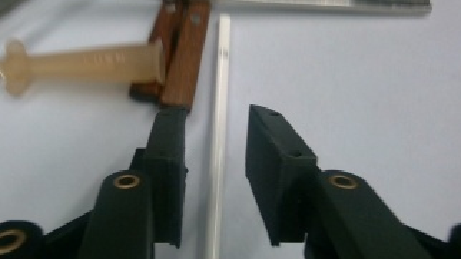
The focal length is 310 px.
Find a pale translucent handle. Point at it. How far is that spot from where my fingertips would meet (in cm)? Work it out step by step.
Where the fingertips would meet: pixel (215, 132), depth ≈ 11.4 cm
Pale translucent handle: pixel (130, 63), depth ≈ 14.4 cm
Ahead = object depth − fingertip depth = 14.4 − 11.4 = 3.0 cm
Right of the fingertips ≈ -3.6 cm
Down from the fingertips ≈ -3.0 cm
Distance = √(ahead² + right² + down²) = √(3.0² + (-3.6)² + (-3.0)²) = 5.6 cm
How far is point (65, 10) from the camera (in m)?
0.19
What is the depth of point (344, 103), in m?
0.17
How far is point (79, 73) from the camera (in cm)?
14.8
